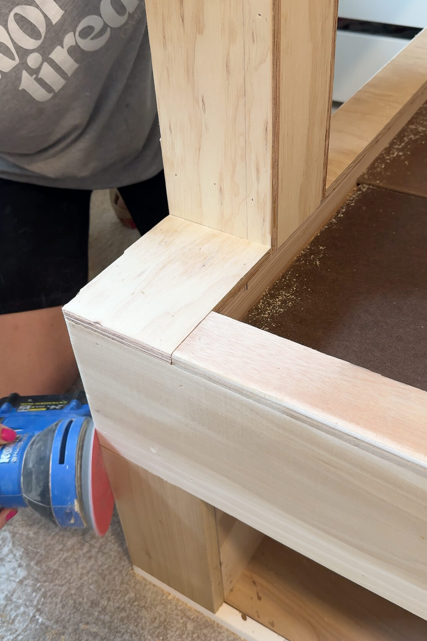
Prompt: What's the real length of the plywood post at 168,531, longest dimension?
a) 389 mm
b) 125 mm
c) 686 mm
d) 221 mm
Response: d

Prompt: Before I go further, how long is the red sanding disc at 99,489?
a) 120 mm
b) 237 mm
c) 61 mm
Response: a

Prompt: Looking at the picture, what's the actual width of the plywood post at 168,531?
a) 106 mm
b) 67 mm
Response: a

